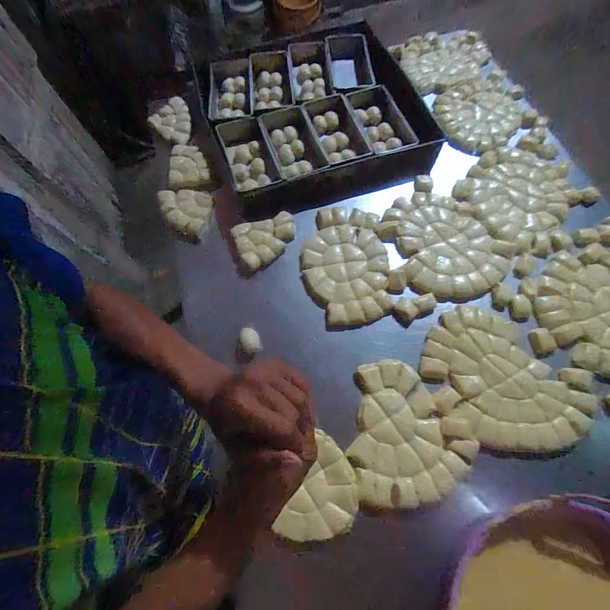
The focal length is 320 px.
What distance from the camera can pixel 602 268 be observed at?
58.6 centimetres

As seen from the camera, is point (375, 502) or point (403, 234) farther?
point (403, 234)

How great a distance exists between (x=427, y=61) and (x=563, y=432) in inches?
33.76

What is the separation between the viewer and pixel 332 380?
54.5 centimetres

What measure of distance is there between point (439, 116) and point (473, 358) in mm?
555

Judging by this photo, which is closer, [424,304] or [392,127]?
[424,304]

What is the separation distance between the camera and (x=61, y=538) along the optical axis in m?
0.211

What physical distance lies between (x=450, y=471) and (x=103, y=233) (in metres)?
0.749

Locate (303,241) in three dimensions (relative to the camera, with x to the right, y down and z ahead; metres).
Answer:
(-0.003, -0.125, 0.637)

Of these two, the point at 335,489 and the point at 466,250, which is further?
the point at 466,250

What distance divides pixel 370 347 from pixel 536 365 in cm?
27.1

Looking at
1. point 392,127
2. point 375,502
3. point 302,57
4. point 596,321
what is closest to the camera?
point 375,502

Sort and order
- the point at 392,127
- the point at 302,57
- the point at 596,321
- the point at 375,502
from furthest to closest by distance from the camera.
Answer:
1. the point at 302,57
2. the point at 392,127
3. the point at 596,321
4. the point at 375,502

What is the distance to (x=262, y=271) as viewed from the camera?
0.625 m

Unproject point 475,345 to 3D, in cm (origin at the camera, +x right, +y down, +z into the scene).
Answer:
(29.0, 6.9, 54.5)

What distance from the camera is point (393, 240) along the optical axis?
62.7 cm

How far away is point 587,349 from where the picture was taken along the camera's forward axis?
1.761ft

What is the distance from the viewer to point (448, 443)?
49.3cm

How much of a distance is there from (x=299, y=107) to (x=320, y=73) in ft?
0.416

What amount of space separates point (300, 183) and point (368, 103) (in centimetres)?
26.4

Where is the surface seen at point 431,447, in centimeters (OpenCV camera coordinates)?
(19.3, 21.8, 49.2)

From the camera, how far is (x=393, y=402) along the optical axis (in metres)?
0.520

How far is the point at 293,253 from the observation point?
2.058 feet
